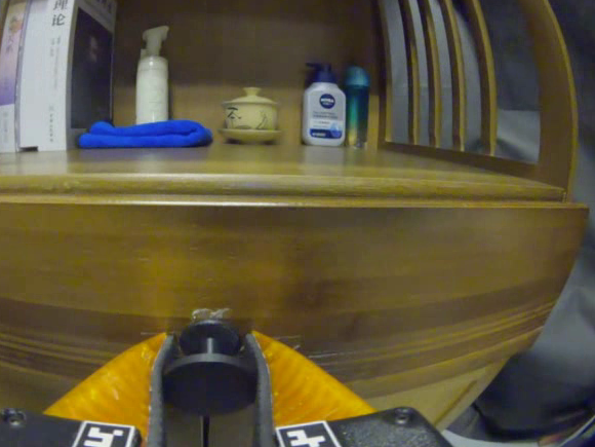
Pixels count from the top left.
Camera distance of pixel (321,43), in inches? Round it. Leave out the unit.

18

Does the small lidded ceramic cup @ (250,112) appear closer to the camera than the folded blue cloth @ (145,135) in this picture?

No

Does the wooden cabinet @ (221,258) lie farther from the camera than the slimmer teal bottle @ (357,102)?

No

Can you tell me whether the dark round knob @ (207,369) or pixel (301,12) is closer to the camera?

dark round knob @ (207,369)

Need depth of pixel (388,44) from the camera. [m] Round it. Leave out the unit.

0.43

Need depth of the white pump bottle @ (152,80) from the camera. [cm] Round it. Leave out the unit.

37

